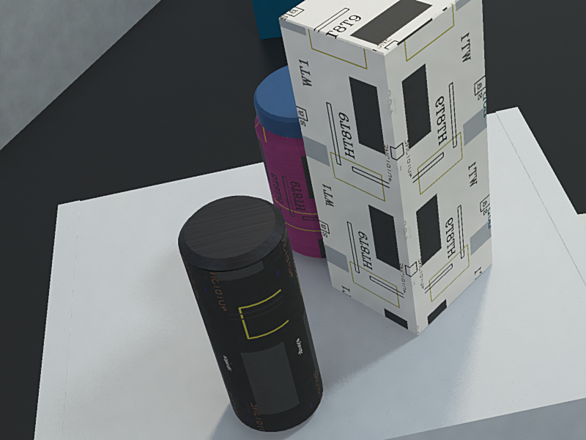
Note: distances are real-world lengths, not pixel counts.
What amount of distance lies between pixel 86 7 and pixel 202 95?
633 mm

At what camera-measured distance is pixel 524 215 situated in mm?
620

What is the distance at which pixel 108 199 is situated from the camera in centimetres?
70.9

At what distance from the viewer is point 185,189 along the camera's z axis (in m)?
0.702

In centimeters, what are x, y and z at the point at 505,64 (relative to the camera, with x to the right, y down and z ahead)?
(73.4, -53.4, 324.9)

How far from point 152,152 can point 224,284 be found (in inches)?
110.93

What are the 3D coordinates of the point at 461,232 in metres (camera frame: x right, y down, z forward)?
(0.098, 0.007, 0.548)

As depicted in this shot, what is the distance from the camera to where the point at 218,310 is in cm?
45.8

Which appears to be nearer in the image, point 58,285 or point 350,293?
point 350,293

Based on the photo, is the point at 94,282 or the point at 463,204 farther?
the point at 94,282

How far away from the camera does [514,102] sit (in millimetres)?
3080

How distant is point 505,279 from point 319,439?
15.8cm

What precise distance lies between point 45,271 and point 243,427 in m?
2.422

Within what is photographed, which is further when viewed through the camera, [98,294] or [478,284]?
[98,294]

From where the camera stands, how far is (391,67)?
0.439 metres

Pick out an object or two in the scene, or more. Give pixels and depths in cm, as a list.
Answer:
- box [395,147]: 46.6 cm

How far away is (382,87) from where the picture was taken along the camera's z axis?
0.446 m

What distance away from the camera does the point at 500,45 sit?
3342 mm
